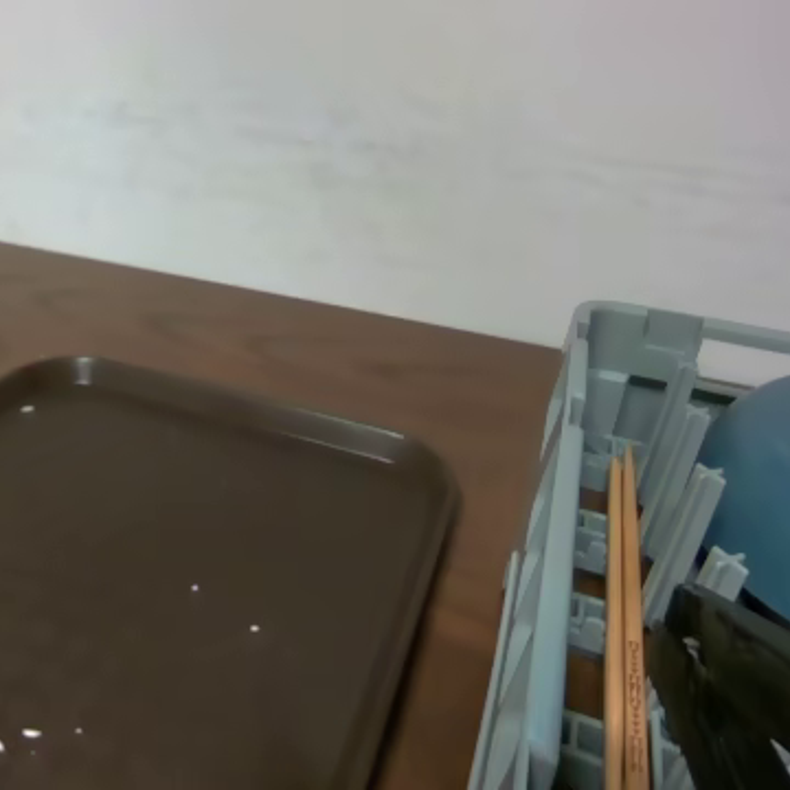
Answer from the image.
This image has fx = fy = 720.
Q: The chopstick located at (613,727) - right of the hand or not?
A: Yes
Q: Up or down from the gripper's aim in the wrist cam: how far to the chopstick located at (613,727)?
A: Down by 150 millimeters
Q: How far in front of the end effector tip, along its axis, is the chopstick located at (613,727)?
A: Roughly 115 millimeters
